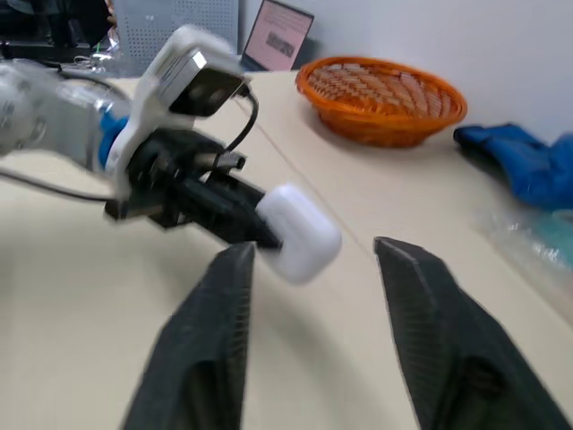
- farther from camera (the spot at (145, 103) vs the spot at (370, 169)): the spot at (370, 169)
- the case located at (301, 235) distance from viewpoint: 20.6 centimeters
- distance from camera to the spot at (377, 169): 51.8 centimeters
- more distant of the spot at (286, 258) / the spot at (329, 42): the spot at (329, 42)
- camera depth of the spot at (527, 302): 35.8 centimeters
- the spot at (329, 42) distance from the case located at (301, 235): 92.8 centimeters
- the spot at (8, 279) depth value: 29.0 centimeters
